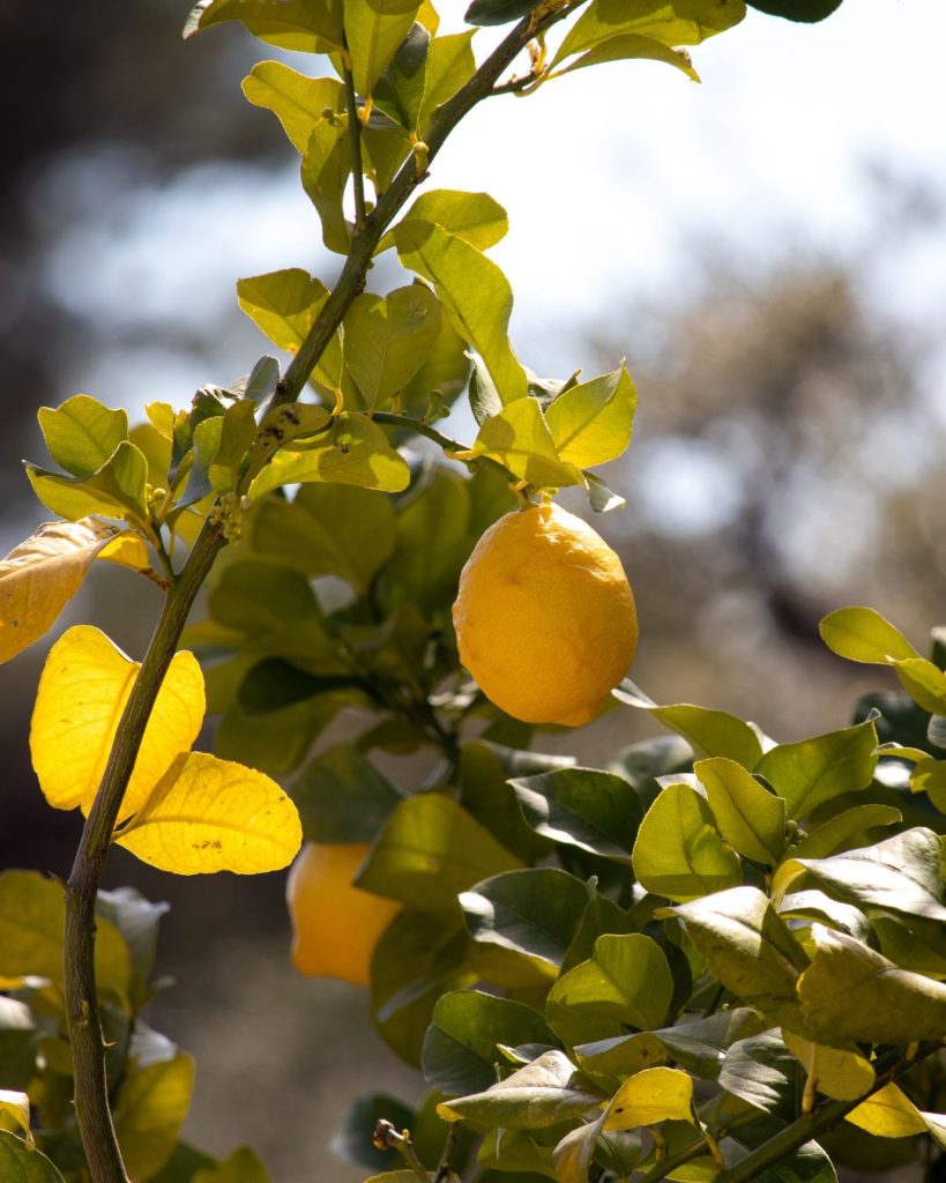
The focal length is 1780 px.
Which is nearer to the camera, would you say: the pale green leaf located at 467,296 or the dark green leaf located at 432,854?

pale green leaf

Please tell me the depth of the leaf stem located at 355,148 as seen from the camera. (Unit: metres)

0.583

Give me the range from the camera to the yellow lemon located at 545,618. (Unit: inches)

25.6

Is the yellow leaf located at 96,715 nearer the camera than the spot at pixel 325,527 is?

yes

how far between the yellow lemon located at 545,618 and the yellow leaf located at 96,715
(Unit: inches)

6.5

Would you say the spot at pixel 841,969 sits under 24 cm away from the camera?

no

